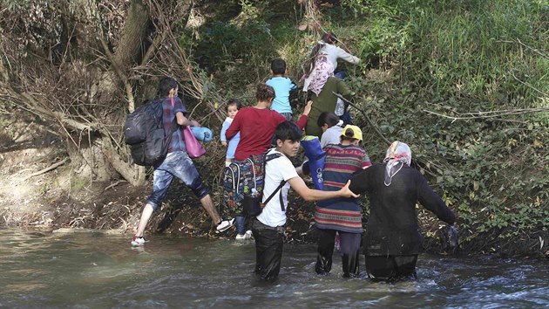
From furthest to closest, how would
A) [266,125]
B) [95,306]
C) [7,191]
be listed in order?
1. [7,191]
2. [266,125]
3. [95,306]

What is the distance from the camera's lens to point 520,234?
376 inches

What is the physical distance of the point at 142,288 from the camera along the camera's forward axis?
8.04 metres

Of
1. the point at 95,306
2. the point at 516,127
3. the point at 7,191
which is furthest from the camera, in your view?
the point at 7,191

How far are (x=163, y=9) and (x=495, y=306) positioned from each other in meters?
7.02

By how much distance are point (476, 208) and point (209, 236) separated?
372 centimetres

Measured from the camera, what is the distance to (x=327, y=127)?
370 inches

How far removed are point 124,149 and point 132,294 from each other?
5.23 metres

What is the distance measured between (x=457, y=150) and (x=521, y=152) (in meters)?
0.86

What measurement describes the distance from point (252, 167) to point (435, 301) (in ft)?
7.12

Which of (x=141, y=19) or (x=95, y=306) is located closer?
(x=95, y=306)

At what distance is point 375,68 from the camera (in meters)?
13.2

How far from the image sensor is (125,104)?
12617mm

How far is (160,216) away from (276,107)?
254cm

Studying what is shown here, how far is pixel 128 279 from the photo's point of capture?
8.46 m

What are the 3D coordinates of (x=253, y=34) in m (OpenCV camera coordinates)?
(-0.40, -2.23, 14.55)

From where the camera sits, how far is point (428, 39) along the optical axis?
1266 centimetres

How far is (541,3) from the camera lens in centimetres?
1305

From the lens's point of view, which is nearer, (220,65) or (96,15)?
(96,15)

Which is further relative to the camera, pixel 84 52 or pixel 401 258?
pixel 84 52

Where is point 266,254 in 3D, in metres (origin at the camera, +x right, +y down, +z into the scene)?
(-0.08, 0.99, 7.77)

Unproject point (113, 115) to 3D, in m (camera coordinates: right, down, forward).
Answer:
(-2.61, -0.63, 12.70)

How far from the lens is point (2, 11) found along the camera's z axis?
38.2 ft
